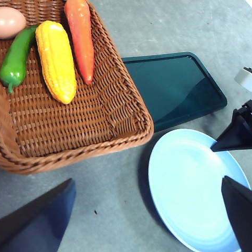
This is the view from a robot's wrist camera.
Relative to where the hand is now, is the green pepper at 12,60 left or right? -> left
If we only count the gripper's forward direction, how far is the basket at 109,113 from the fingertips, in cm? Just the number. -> 25.2
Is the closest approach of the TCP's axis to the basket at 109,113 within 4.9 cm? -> Nope
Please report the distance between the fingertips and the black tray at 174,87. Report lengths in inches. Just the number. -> 15.6
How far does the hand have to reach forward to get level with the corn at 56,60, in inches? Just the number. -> 9.4
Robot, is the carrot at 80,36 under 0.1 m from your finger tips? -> Nope
